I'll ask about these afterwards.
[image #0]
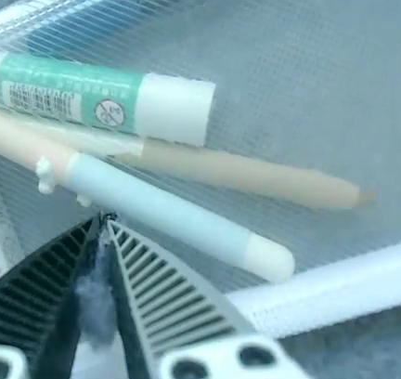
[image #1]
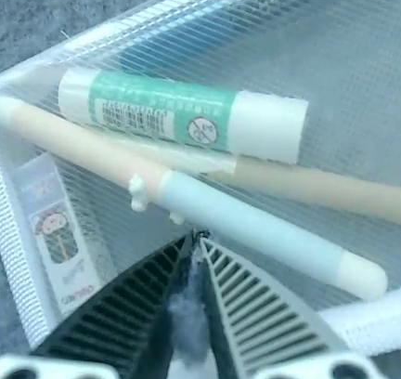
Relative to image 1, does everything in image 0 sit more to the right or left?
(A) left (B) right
A
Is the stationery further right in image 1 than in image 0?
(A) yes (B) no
A
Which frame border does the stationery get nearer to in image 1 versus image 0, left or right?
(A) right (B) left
A
